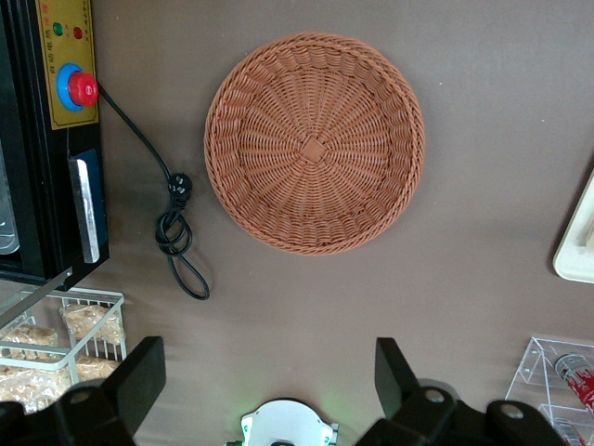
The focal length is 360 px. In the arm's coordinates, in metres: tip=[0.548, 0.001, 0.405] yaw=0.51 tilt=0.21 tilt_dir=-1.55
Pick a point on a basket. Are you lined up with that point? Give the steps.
Basket: at (315, 143)
Spot straight below the gripper: (315, 172)
Gap right in the picture ~ -0.001 m
Gap up in the picture ~ 0.042 m
Picture right, in the arm's axes = (cos(yaw), sin(yaw)) = (cos(0.51), sin(0.51)) = (0.873, 0.488)
Picture up, in the arm's axes = (-sin(yaw), cos(yaw)) = (-0.488, 0.873)
Move = gap right * picture right + gap up * picture up = -0.001 * (0.873, 0.488) + 0.042 * (-0.488, 0.873) = (-0.021, 0.036) m
Goal = tip + move = (0.548, 0.001) + (-0.021, 0.036) = (0.527, 0.037) m
Distance to move = sqrt((-0.021)**2 + 0.036**2) = 0.042 m
Lined up (within 0.02 m)? 0.042 >= 0.02, so no
